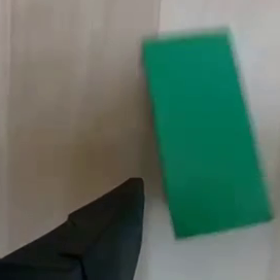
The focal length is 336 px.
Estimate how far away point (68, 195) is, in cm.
11.5
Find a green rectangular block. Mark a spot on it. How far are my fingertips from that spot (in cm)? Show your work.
Where the fingertips would meet: pixel (221, 190), depth: about 10.9 cm
Green rectangular block: pixel (206, 132), depth: about 10.0 cm
Forward = object depth - fingertip depth = 10.0 - 10.9 = -0.9 cm
Right of the fingertips: about -0.5 cm
Down from the fingertips: about -1.9 cm
Total distance = sqrt(forward^2 + right^2 + down^2) = sqrt((-0.9)^2 + (-0.5)^2 + (-1.9)^2) = 2.2 cm
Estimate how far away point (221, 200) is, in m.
0.097
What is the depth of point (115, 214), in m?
0.077
